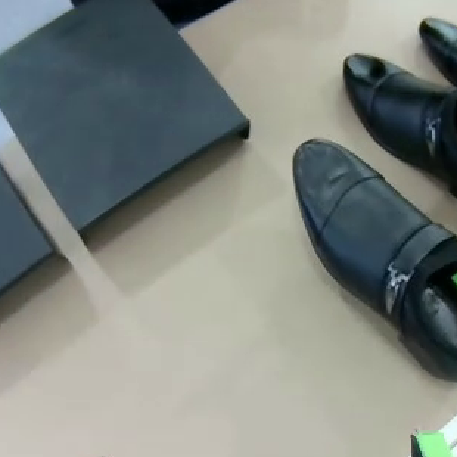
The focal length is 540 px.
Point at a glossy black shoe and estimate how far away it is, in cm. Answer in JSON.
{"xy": [400, 263], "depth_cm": 44.3}
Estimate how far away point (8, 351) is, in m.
0.542
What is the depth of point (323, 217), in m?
0.499
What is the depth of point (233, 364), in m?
0.527
